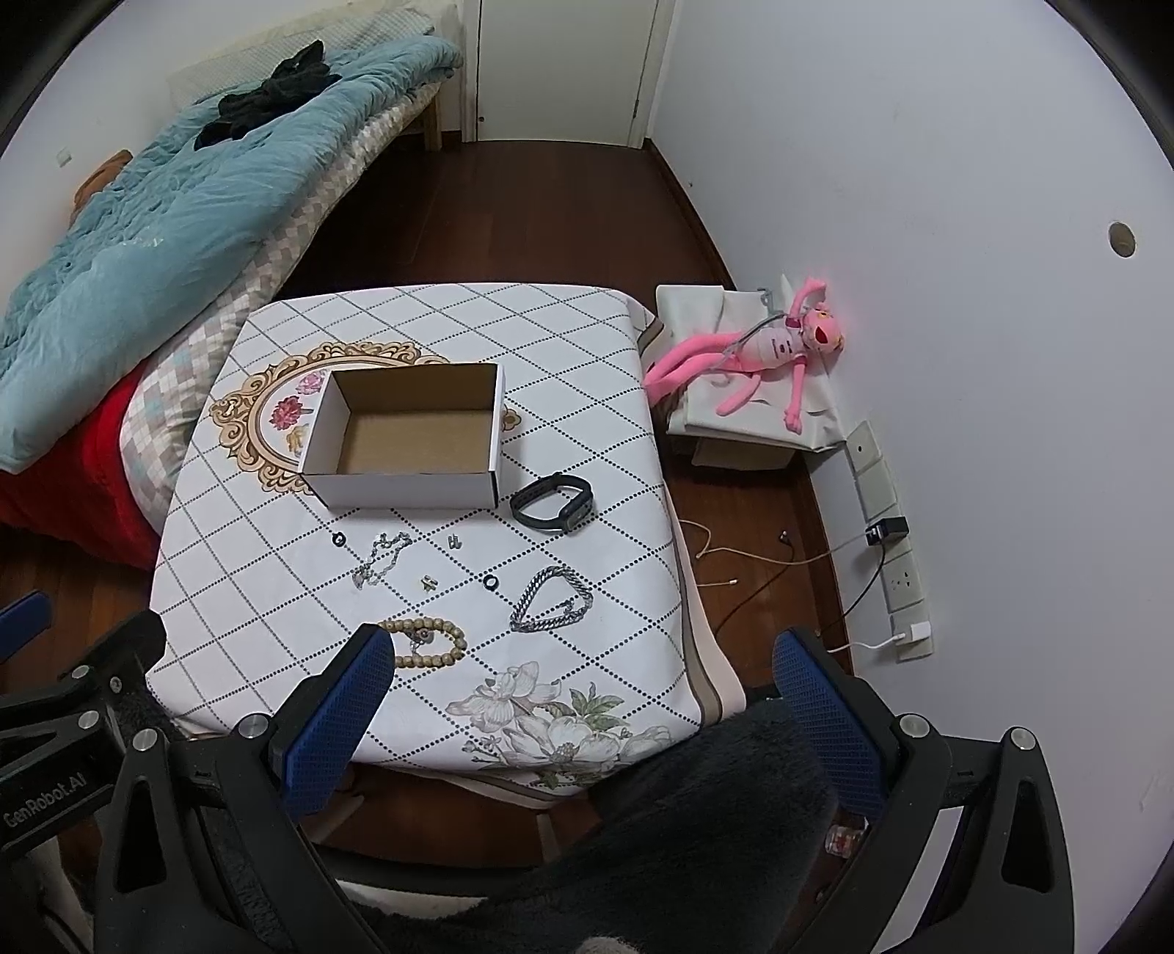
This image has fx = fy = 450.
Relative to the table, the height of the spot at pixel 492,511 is 0.0 cm.
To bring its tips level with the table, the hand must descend 26.3 cm.
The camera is 39.4 cm above the table.
